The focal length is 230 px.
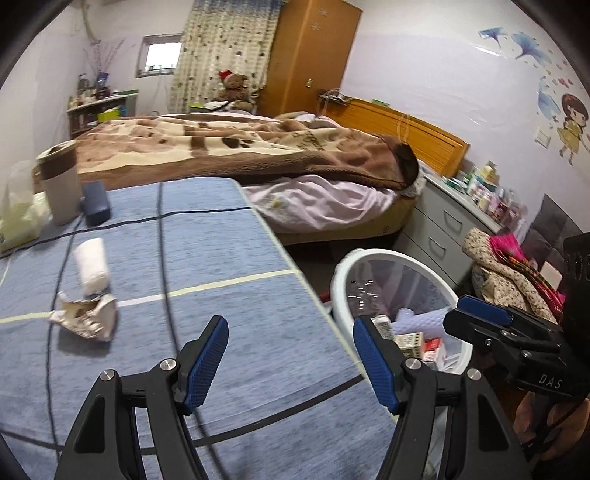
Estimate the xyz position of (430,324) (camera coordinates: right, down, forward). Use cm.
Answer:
(20.8, 10.0, 28.8)

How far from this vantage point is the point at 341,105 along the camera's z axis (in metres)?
1.669

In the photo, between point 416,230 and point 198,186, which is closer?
point 198,186

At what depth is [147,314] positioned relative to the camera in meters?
0.196

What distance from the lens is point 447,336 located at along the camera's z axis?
310 millimetres

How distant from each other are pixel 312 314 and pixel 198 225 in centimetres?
21.1

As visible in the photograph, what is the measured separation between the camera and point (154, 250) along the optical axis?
10.34 inches

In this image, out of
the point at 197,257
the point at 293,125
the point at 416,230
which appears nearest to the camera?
the point at 197,257

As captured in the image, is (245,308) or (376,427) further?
(245,308)

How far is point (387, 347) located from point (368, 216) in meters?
0.739

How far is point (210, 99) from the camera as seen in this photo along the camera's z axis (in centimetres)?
198.3

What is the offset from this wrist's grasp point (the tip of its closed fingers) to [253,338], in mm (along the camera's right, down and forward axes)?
(-38, 43, 81)

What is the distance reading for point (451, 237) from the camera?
0.769 meters

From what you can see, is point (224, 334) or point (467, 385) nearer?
point (467, 385)

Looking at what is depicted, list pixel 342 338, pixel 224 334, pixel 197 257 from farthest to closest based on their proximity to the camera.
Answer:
pixel 197 257
pixel 342 338
pixel 224 334

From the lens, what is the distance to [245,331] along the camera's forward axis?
0.215 meters

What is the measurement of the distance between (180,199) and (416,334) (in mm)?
445

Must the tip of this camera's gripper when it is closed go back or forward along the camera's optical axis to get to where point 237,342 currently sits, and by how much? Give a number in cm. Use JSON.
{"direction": "forward", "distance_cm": 7.2}

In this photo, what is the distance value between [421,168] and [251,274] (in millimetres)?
1079

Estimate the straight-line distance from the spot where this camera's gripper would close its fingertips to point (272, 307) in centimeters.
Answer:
11.6

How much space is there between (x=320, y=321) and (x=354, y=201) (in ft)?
1.934

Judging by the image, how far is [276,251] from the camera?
0.315 meters

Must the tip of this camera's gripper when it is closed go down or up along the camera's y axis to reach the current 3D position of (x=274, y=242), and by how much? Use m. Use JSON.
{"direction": "up", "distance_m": 0.059}

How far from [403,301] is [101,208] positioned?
575 millimetres

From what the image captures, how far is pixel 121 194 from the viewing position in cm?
33.7

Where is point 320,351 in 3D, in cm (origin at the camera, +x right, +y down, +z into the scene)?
(2.8, 9.4, 21.5)

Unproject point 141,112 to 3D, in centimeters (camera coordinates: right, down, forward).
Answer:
(-169.4, -164.0, 171.4)
